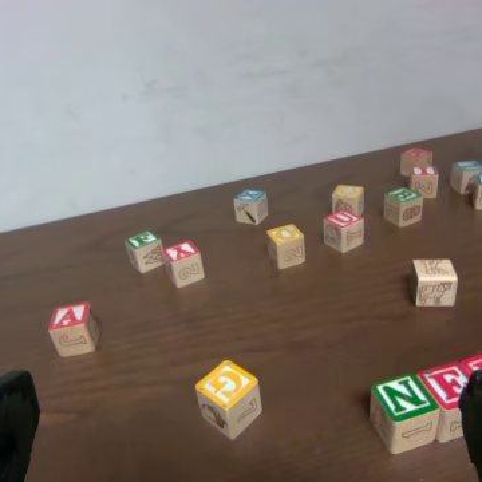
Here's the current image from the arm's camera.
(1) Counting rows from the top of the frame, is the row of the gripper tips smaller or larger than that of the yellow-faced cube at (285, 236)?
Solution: Larger
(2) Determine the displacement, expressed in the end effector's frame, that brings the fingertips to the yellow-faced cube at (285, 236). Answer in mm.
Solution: Right by 39 mm / down by 110 mm / forward by 314 mm
